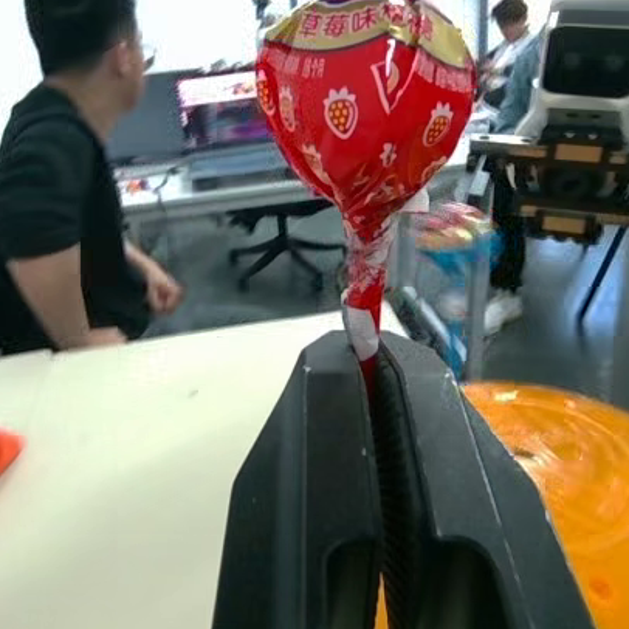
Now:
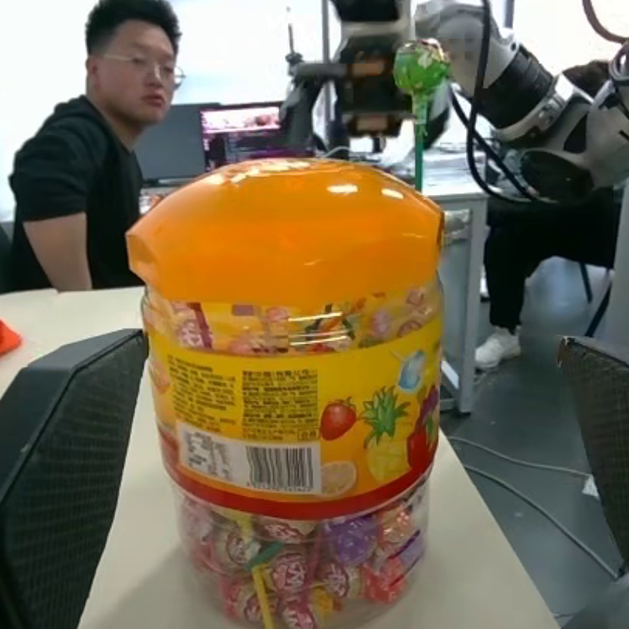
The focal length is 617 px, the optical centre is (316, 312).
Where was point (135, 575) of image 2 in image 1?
out of view
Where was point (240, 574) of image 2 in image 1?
out of view
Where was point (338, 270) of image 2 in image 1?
out of view
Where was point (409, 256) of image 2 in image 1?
out of view
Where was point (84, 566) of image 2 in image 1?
on the gripper
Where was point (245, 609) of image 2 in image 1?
out of view
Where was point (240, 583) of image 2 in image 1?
out of view
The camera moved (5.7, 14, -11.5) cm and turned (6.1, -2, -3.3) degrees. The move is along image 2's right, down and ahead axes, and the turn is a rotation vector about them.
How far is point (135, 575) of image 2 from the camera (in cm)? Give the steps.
In image 1: out of view, so can't triangulate
Estimated depth ≈ 30.7 cm
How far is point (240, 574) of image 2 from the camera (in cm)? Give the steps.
In image 1: out of view, so can't triangulate
Estimated depth ≈ 25.8 cm
